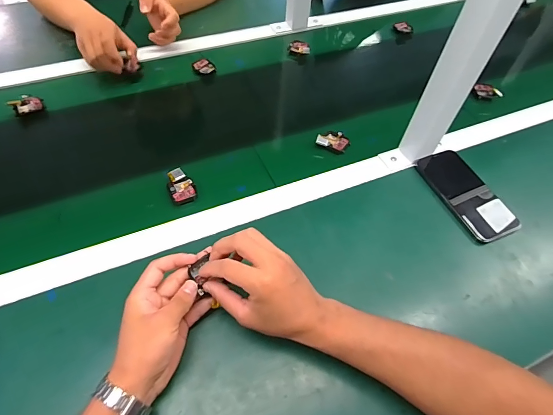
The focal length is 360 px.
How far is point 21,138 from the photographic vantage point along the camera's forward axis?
0.62m

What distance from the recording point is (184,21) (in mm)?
776

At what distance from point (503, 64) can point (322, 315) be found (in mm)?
1368

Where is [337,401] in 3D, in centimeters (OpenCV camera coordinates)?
(6.4, 20.1, 37.5)

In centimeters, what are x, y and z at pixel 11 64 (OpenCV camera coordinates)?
(-58.8, -31.7, 77.6)

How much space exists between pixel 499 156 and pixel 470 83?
185 mm

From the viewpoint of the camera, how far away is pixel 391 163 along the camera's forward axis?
22.40 inches

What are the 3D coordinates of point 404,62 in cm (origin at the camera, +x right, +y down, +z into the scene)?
(30.5, -34.6, 84.8)

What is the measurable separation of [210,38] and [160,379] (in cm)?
66.8

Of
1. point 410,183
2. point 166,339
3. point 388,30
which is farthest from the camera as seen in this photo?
point 388,30

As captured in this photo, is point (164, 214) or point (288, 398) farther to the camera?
point (164, 214)

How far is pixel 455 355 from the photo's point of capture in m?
0.34

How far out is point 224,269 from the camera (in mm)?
348

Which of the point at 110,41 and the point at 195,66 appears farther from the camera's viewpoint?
the point at 195,66

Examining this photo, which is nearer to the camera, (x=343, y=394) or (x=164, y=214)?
(x=343, y=394)

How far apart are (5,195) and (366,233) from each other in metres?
0.68

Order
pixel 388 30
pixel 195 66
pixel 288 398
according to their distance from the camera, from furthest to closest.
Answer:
pixel 388 30 > pixel 195 66 > pixel 288 398

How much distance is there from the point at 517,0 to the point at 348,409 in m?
0.46

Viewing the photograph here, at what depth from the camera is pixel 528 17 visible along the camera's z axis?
118.9 centimetres

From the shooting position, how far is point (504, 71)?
1299 millimetres

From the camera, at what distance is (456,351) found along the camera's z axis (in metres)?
0.34

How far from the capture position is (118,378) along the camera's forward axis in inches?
12.59
